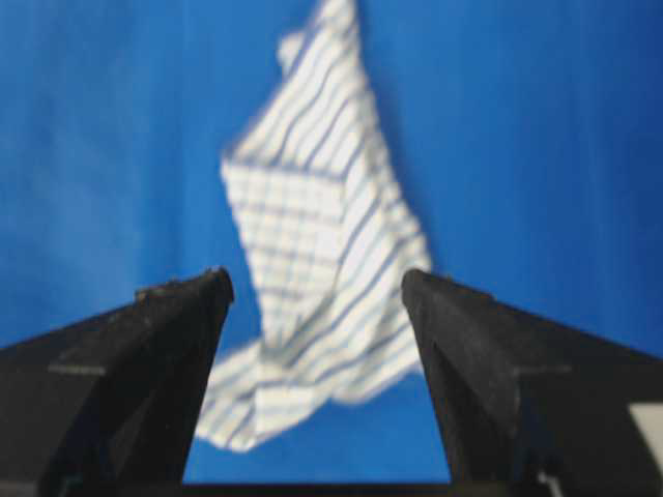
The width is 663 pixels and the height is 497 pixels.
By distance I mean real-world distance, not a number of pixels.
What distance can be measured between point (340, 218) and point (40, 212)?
7.40 inches

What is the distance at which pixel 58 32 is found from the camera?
1.477 ft

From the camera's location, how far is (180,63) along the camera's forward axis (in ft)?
1.489

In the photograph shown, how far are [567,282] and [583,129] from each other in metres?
0.111

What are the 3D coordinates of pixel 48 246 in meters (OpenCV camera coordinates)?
(-0.173, -0.007, 0.417)

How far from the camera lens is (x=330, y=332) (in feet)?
1.377

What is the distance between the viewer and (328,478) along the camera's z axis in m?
0.409

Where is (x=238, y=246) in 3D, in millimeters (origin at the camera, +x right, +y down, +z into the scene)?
(-57, -7, 430)

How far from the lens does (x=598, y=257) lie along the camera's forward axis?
454 millimetres

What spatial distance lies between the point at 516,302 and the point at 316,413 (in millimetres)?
149

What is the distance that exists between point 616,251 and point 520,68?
145 mm

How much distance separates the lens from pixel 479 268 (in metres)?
0.445

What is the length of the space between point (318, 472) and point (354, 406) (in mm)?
45

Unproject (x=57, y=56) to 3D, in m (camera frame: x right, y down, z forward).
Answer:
(-0.179, -0.134, 0.446)

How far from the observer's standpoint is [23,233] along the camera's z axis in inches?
16.45

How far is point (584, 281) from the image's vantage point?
1.476 ft

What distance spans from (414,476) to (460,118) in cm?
24.0

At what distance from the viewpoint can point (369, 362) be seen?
16.31 inches
